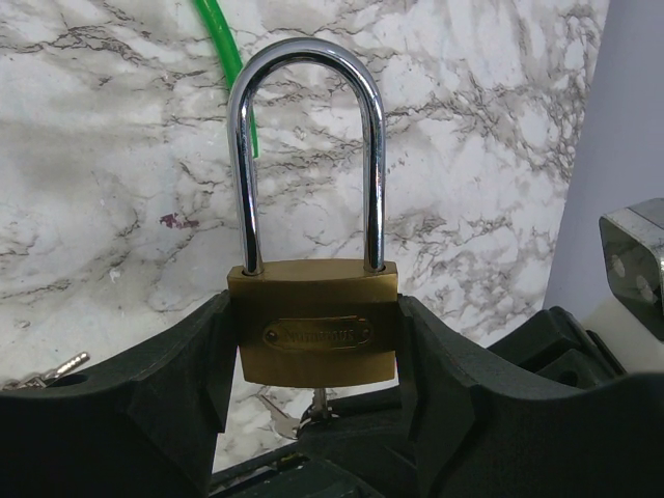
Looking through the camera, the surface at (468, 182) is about 45.2 centimeters away.
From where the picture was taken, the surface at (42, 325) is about 23.0 centimeters away.
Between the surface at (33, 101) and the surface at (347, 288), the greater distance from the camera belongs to the surface at (33, 101).
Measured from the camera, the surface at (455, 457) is 7.1 centimeters away.
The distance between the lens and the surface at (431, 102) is 38.6 centimeters.
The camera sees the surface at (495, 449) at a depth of 5.7 centimeters.
